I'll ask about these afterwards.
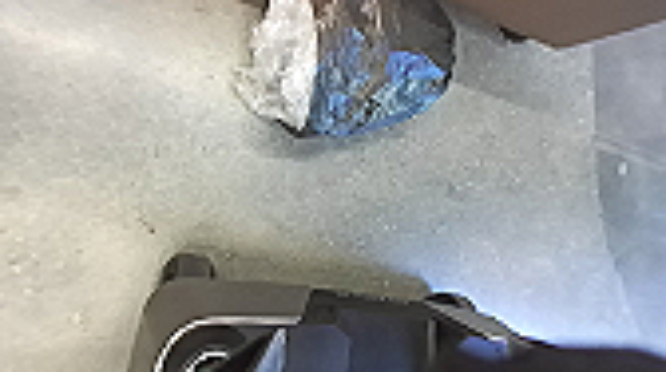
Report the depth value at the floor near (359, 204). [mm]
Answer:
Roughly 797 mm.
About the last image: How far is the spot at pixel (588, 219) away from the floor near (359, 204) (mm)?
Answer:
Roughly 892 mm.
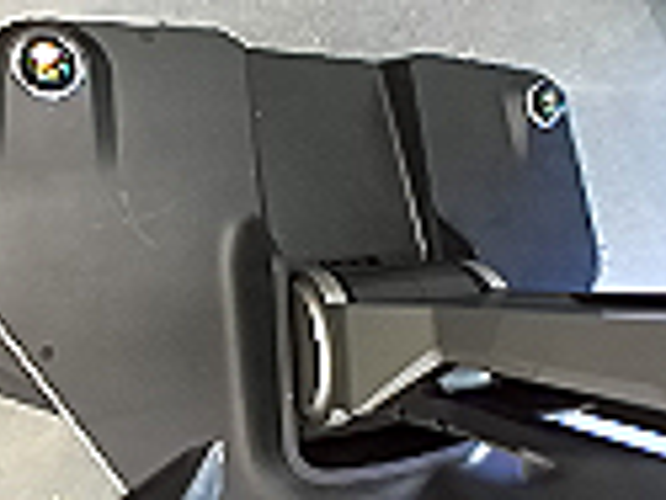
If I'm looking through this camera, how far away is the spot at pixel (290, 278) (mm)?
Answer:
Roughly 387 mm.
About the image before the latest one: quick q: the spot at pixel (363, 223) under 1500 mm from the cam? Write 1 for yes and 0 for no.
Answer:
1
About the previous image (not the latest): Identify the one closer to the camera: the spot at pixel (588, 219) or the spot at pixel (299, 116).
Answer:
The spot at pixel (299, 116).
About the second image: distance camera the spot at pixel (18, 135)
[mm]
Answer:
Roughly 359 mm.
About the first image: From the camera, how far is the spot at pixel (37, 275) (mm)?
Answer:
Roughly 572 mm.
